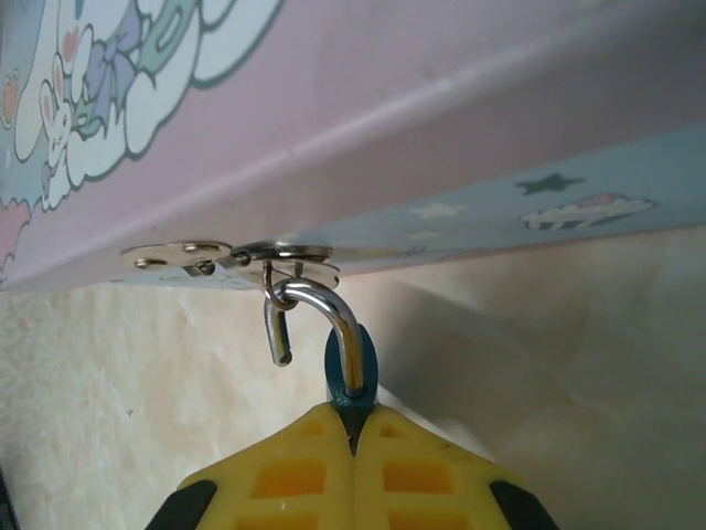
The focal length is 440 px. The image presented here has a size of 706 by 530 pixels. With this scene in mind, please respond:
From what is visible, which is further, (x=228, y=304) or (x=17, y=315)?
(x=17, y=315)

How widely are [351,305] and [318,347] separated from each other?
19 mm

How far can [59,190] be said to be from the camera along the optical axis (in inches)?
3.07

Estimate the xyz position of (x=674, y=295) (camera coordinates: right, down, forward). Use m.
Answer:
(0.057, 0.005, 0.076)

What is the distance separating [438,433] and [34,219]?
9.9 centimetres

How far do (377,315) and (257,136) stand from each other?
0.082 m

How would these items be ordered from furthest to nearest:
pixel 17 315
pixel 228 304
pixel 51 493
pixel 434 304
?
pixel 17 315 → pixel 51 493 → pixel 228 304 → pixel 434 304

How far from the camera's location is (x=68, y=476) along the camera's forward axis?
0.909 ft

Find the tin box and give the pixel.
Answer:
(441, 133)

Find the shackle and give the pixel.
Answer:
(327, 307)

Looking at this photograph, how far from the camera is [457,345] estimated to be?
4.06 inches

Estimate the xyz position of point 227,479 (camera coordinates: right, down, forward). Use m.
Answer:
(-0.019, 0.032, 0.065)

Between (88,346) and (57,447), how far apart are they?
0.285ft

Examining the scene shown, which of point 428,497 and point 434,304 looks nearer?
point 428,497

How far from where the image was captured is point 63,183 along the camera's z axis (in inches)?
3.02

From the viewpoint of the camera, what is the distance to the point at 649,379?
0.077 meters

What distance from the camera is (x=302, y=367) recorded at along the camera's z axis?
13.8 cm

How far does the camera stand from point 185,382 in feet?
0.613

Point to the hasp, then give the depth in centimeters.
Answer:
(288, 260), 8.4 centimeters

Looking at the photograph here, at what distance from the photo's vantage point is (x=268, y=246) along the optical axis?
78mm
